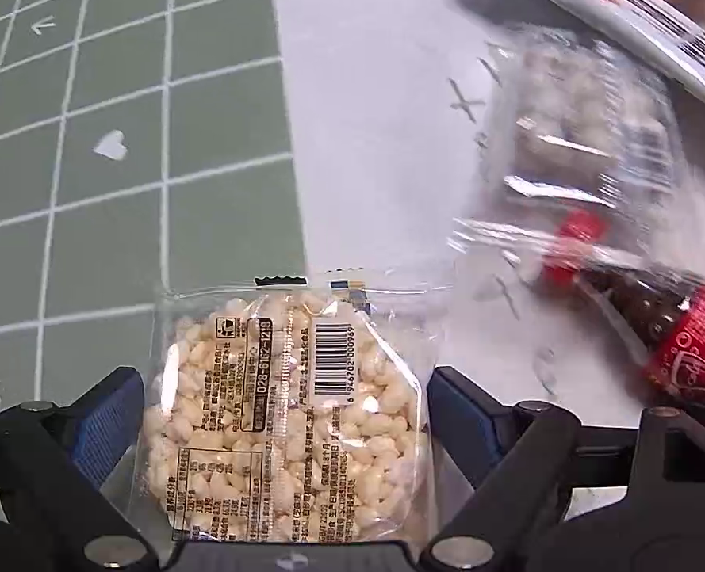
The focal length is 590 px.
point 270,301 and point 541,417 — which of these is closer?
point 541,417

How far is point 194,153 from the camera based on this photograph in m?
0.21

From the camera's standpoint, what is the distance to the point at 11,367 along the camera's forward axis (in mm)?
185

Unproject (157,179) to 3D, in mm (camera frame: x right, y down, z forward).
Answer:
(-71, -39, 205)

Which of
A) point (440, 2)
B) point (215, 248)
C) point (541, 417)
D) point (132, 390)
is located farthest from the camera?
point (440, 2)

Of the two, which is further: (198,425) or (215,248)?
(215,248)

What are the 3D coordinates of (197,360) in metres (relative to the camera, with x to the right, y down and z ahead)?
(-0.040, 0.020, 0.150)

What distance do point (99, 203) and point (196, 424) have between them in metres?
0.11

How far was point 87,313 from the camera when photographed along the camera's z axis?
18.9cm

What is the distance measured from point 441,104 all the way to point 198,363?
0.12m

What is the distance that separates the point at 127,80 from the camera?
226 millimetres

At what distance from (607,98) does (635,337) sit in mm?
74

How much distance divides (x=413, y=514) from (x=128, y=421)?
0.231 feet

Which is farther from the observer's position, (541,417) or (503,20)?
(503,20)

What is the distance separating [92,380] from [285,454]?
0.08m

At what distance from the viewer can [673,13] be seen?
18.9 centimetres

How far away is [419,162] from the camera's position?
0.19 metres

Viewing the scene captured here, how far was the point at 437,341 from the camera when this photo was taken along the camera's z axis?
6.71 inches

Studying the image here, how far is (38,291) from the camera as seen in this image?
0.641 feet

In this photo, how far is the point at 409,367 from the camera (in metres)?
0.15

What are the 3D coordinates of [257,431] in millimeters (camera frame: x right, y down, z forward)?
(-23, 36, 140)

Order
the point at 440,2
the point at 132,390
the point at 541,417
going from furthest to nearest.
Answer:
the point at 440,2
the point at 132,390
the point at 541,417

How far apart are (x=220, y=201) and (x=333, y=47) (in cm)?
7.7
